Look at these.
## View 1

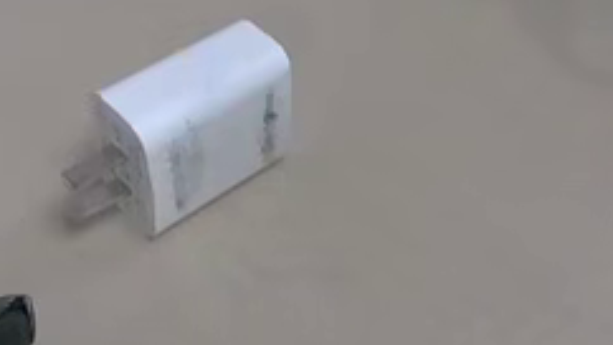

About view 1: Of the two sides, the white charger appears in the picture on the left.
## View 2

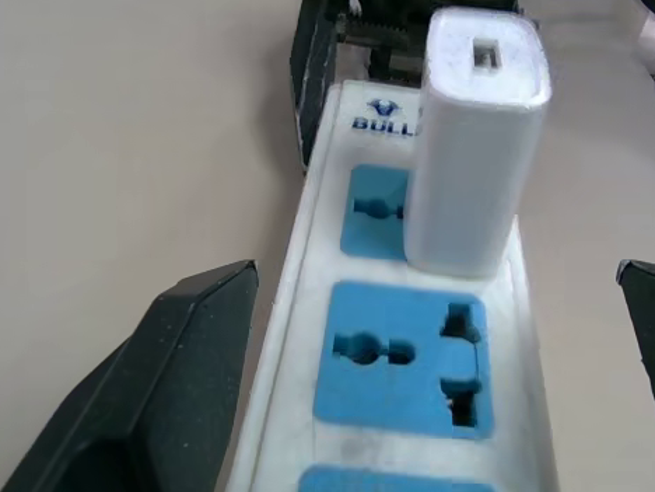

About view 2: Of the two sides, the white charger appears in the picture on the right.
